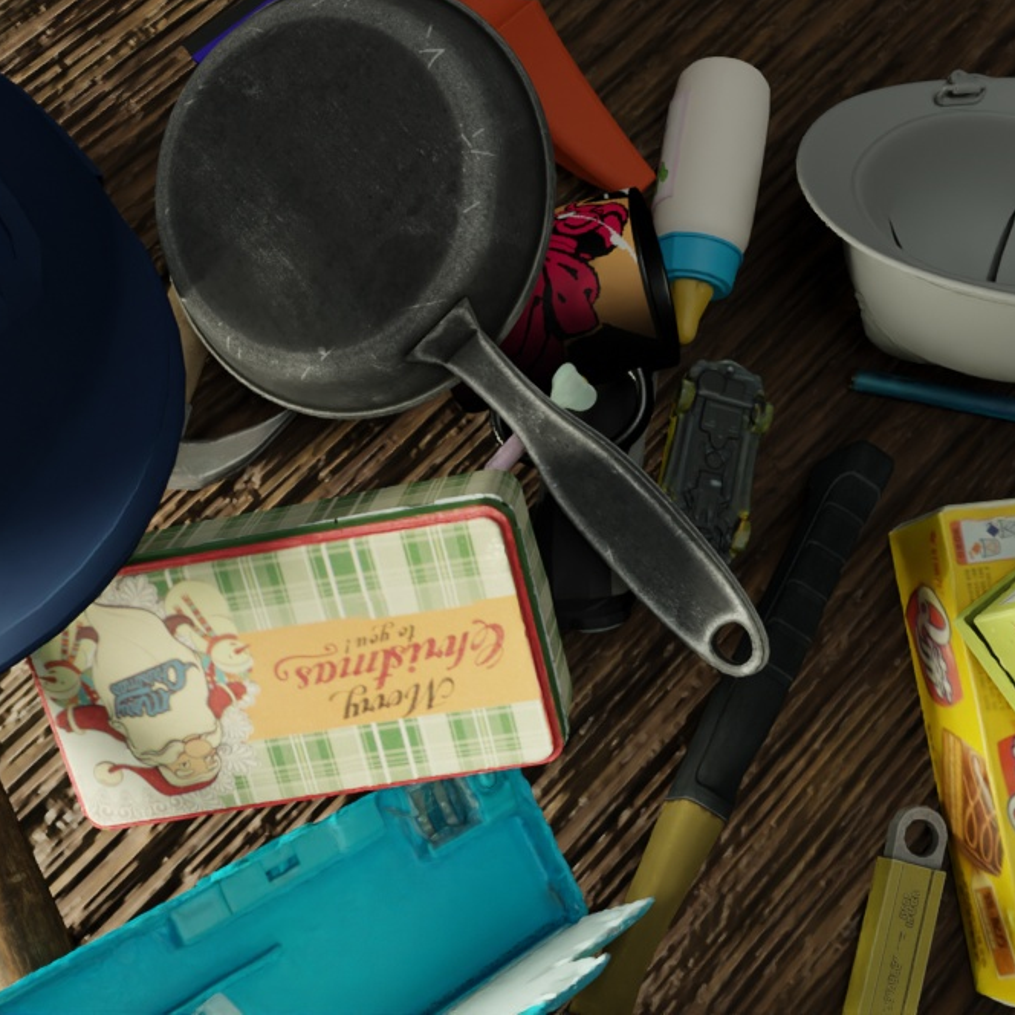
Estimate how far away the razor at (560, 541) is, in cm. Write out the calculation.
Opposite edges: (604, 379), (576, 632)
Physical span across the line of sight ~ 11.9 cm
Apparent span = sqrt((604 - 576)**2 + (632 - 379)**2) = 255 px
Focal length ~ 1400 px
Depth = focal length * physical span / apparent span = 1400 * 11.9 / 255 = 65.3 cm
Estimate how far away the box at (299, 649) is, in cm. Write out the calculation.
Opposite edges: (42, 701), (553, 611)
Physical span across the line of sight ~ 20.6 cm
Apparent span = sqrt((553 - 42)**2 + (701 - 611)**2) = 519 px
Depth = focal length * physical span / apparent span = 1400 * 20.6 / 519 = 55.6 cm
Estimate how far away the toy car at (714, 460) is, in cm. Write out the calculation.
Opposite edges: (743, 366), (711, 544)
Physical span across the line of sight ~ 8.8 cm
Apparent span = sqrt((743 - 711)**2 + (544 - 366)**2) = 181 px
Depth = focal length * physical span / apparent span = 1400 * 8.8 / 181 = 68.1 cm
